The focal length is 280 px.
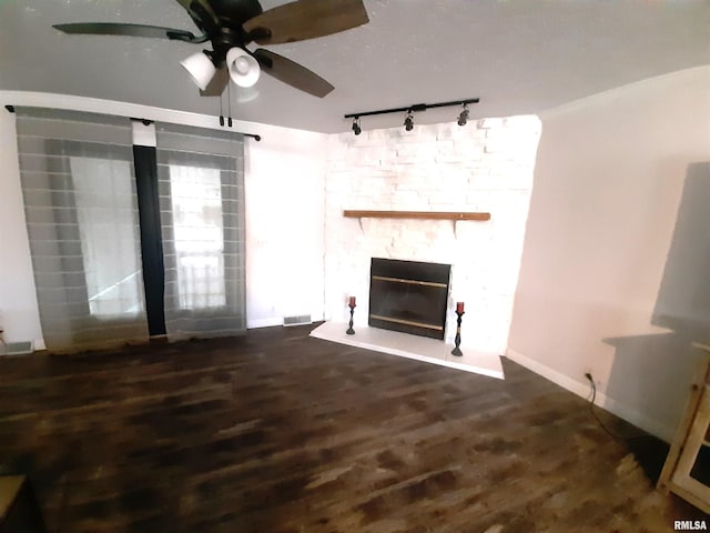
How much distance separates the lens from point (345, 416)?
77.9 inches

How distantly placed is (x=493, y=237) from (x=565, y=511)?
209 centimetres

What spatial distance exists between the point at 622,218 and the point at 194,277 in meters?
3.78

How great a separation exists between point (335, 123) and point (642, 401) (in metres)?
3.46

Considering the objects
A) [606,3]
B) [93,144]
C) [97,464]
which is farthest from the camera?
[93,144]

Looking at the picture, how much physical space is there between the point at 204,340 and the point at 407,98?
123 inches

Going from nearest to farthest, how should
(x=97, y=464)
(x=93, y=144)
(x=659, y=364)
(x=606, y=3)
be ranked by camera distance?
(x=606, y=3)
(x=97, y=464)
(x=659, y=364)
(x=93, y=144)

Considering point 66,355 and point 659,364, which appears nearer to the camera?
point 659,364

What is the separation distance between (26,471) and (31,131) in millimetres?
2553

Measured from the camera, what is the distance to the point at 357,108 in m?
2.49

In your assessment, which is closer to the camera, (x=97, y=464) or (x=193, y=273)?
(x=97, y=464)

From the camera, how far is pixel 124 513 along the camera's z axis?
129 centimetres

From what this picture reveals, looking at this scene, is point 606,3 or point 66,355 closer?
point 606,3

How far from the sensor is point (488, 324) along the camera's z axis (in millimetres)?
2904

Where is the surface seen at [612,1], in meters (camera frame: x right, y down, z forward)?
(1.12, -1.15, 1.20)

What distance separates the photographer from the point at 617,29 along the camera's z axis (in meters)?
1.37

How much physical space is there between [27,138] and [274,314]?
8.83 ft

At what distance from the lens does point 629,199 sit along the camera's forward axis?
1.95 m

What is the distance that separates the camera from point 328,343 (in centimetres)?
310

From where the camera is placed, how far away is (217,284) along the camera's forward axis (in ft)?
10.0

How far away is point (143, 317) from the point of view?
9.50 feet

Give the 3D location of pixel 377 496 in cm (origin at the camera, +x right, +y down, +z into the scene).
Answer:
(12, 117, 141)

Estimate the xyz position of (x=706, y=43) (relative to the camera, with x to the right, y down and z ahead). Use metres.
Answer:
(1.85, -1.17, 1.46)
